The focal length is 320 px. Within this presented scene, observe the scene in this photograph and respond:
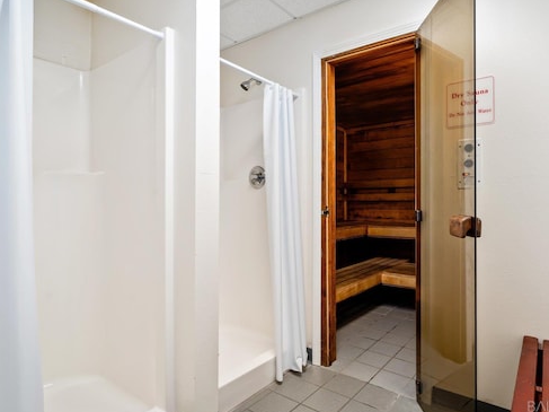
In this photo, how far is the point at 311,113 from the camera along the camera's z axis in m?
2.29

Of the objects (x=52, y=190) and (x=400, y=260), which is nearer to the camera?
(x=52, y=190)

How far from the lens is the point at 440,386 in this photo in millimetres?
1535

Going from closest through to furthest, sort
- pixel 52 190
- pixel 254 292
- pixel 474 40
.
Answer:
1. pixel 474 40
2. pixel 52 190
3. pixel 254 292

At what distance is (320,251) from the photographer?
88.4 inches

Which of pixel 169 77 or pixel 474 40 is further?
pixel 169 77

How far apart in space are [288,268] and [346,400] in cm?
83

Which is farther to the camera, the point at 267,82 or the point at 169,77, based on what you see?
the point at 267,82

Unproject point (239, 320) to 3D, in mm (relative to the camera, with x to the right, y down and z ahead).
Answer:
(-262, 894, 2610)

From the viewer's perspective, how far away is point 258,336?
2.42 meters

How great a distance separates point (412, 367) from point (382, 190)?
278cm

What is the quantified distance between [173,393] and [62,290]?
0.96m

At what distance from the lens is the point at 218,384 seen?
1.67 m

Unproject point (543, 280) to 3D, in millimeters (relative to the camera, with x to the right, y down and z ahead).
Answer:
(1281, 354, 1429)

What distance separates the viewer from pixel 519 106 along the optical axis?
148 cm

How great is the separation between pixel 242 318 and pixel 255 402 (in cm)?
74

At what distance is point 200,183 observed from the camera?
60.4 inches

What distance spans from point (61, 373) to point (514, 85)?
114 inches

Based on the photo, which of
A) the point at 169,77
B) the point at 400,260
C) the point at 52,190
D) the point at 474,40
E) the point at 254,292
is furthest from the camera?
the point at 400,260

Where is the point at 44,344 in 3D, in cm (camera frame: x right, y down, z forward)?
(-128, 78, 197)

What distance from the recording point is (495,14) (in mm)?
1547

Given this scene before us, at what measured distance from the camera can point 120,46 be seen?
78.0 inches

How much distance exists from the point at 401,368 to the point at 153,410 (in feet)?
5.13
